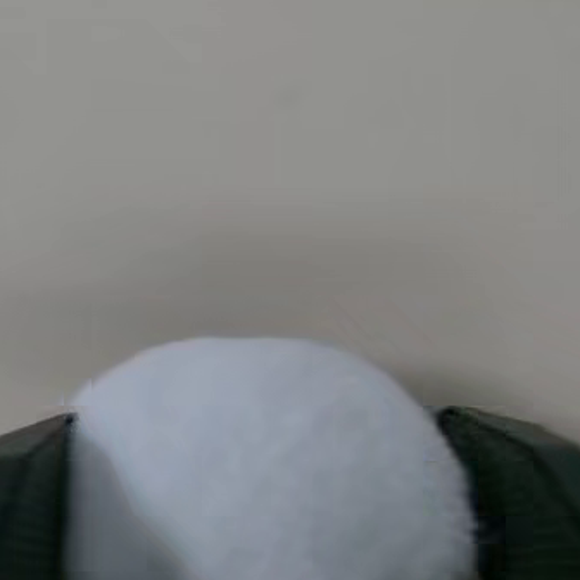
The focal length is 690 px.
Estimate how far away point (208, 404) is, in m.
0.08
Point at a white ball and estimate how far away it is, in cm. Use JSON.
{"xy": [273, 546], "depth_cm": 7.6}
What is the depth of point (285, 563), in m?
0.07
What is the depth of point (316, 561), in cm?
7.5
